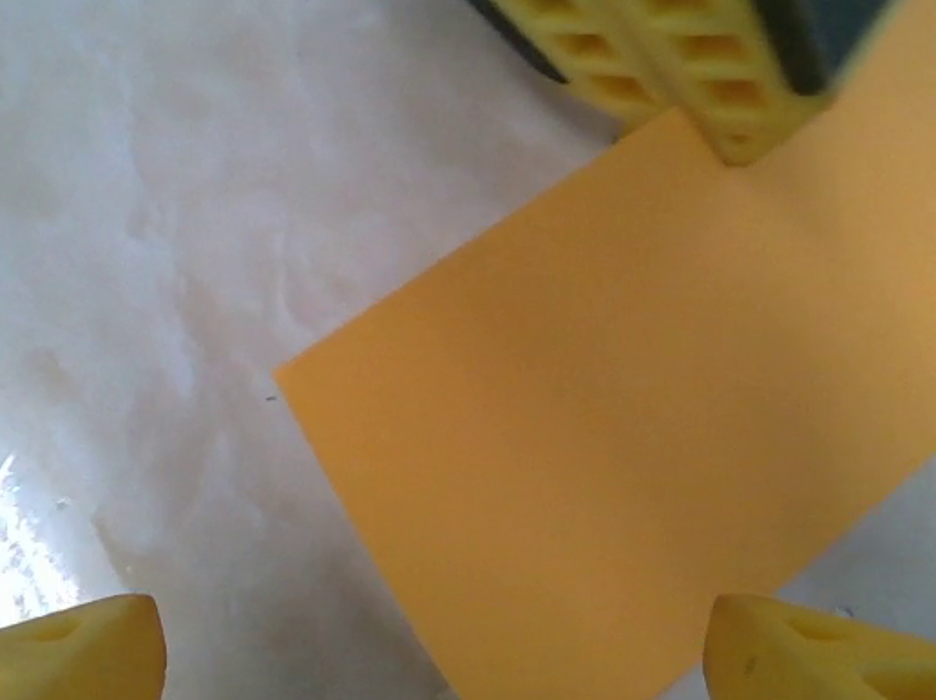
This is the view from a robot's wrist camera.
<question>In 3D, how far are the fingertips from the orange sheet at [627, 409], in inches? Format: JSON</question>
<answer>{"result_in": 1.9}</answer>
